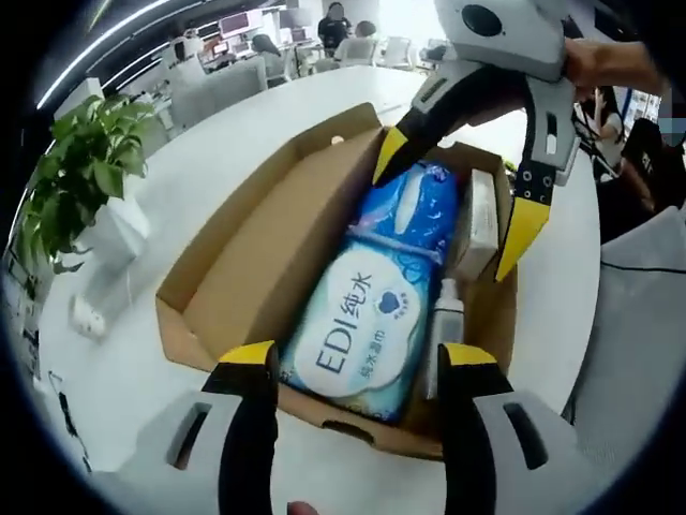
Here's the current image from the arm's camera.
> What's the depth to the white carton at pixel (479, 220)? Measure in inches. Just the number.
7.4
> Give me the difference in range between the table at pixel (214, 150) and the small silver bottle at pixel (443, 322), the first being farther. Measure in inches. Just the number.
10.7
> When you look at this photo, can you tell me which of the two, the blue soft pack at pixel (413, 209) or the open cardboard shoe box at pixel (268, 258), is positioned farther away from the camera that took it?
blue soft pack
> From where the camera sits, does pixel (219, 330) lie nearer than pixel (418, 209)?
yes
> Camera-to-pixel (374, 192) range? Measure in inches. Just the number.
8.8
